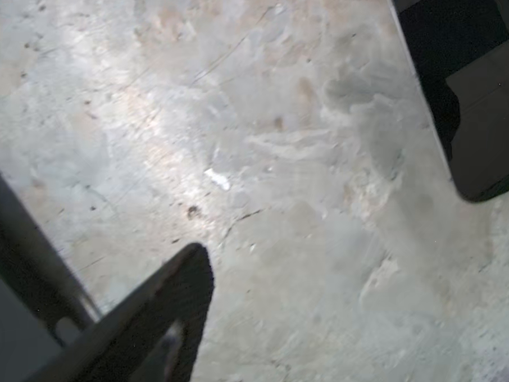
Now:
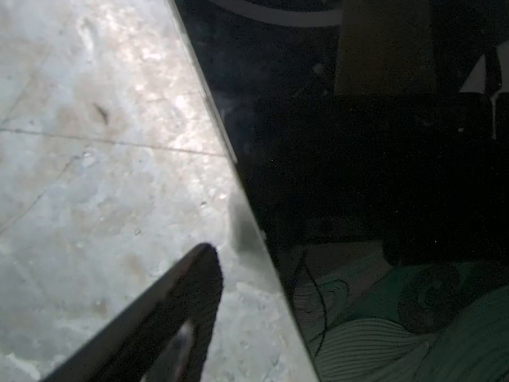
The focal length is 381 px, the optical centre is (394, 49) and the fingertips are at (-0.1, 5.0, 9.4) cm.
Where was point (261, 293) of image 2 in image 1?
[390, 100]
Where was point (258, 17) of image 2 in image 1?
out of view
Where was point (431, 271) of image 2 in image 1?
[507, 58]
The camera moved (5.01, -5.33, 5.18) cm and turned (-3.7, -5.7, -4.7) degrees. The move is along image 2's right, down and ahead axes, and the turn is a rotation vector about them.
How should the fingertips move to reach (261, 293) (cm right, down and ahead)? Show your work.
Match in image 1: (390, 100)
Lens distortion: small
With the camera's turn undone = (390, 100) rotated by (3.7, 5.7, 4.7) degrees = (425, 76)
Parallax in y = 76 - 293 = -217 px
Pixels from centre = 76 - 49 = 27 px
Depth = (focal length * move down - pixels from centre * move ahead) / parallax = (381 * (-5.33) - 27 * 5.18) / (-217) = (-2030.73 - 139.86) / (-217) = -2170.59 / (-217) = 10.0 cm
Right of the camera ~ -3.5 cm
Down from the camera ~ 6.0 cm
From the fingertips = (right, down, depth) - fingertips = (-3.5, 6.0, 10.0) - (-0.1, 5.0, 9.4) = (-3.4, 1.0, 0.6) cm
If I closed now, would that point be between the fingertips? maybe
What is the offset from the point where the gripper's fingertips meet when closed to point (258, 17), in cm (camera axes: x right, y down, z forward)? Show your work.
Match in image 1: out of view, so can't triangulate
Depth by eye ~ 8.1 cm
Right of the camera = (x - centre x) * depth / focal length = (258 - 394) * 8.1 / 381 = -2.9 cm
Down from the camera = (y - centre y) * depth / focal length = (17 - 49) * 8.1 / 381 = -0.7 cm
From the fingertips = (right, down, depth) - fingertips = (-2.9, -0.7, 8.1) - (-0.1, 5.0, 9.4) = (-2.8, -5.7, -1.3) cm
If I closed now, would that point be between the fingertips? no
